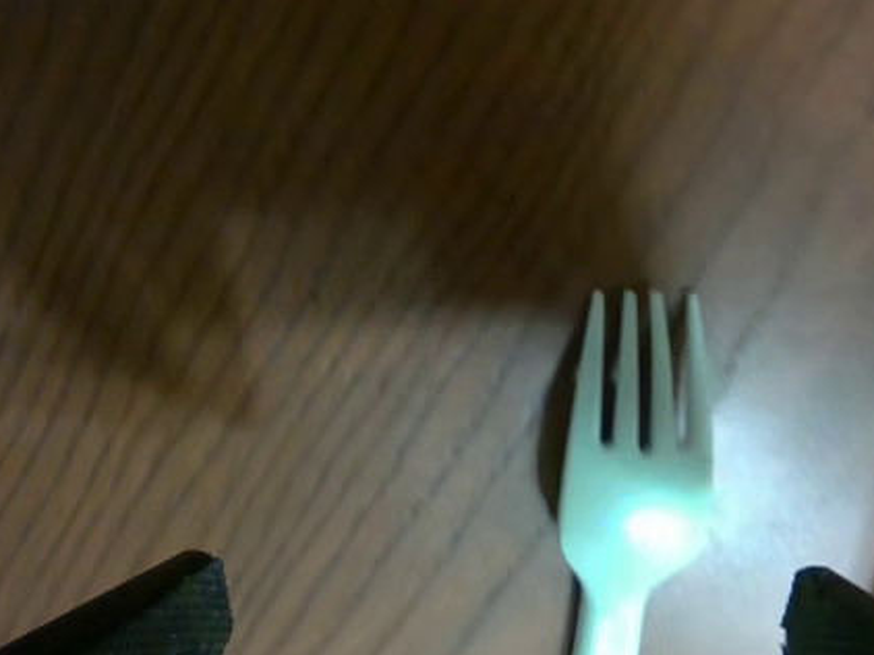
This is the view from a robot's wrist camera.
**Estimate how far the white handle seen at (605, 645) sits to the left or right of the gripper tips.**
right 2.0cm

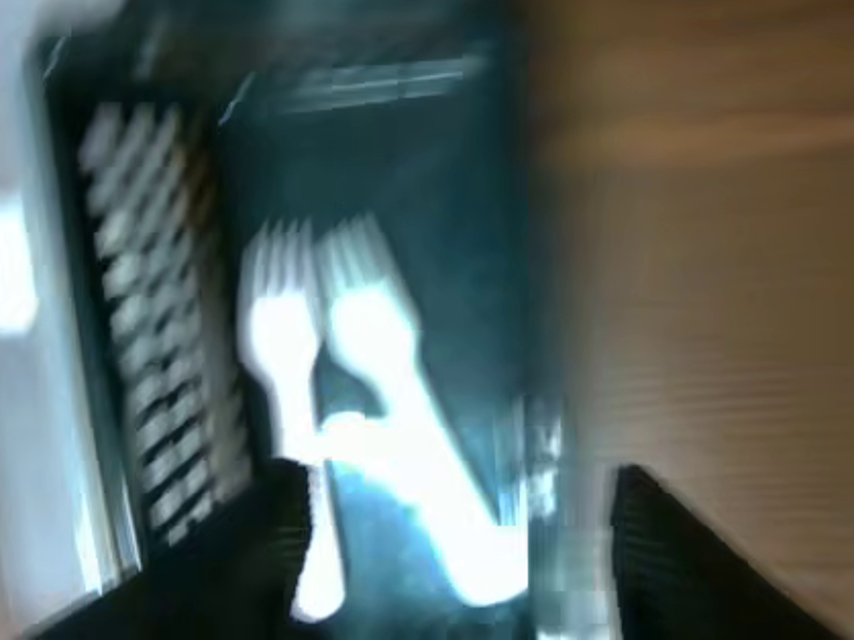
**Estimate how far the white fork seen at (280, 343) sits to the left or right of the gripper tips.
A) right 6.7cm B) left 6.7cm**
B)

